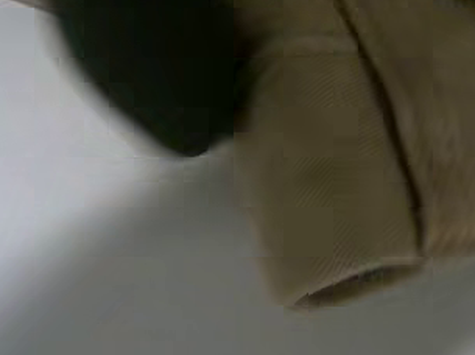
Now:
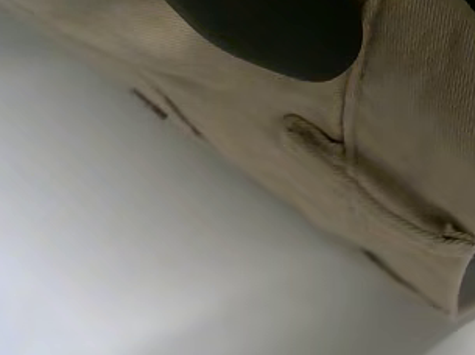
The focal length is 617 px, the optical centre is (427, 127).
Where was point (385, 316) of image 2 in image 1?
out of view
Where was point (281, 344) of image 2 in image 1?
[473, 345]
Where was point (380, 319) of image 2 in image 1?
out of view
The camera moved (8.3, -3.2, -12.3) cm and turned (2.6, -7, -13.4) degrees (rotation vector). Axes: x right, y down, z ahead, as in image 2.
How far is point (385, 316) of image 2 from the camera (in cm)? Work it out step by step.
Same point in image 1: out of view, so can't triangulate
Estimated depth ≈ 30.9 cm
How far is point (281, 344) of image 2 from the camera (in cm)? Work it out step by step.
Same point in image 1: (473, 345)
Lens distortion: small
Corrected for the turn = (473, 345) rotated by (-2.6, 7, 13.4) degrees = (494, 393)
Parallax in x = 494 − 281 = 213 px
Pixels from centre = 494 − 427 = 67 px
Depth = (focal length × move right − pixels from centre × move ahead) / parallax = (617 × 8.3 − 67 × (-12.3)) / 213 = (5121.1 − (-824.1)) / 213 = 5945.2 / 213 = 27.9 cm
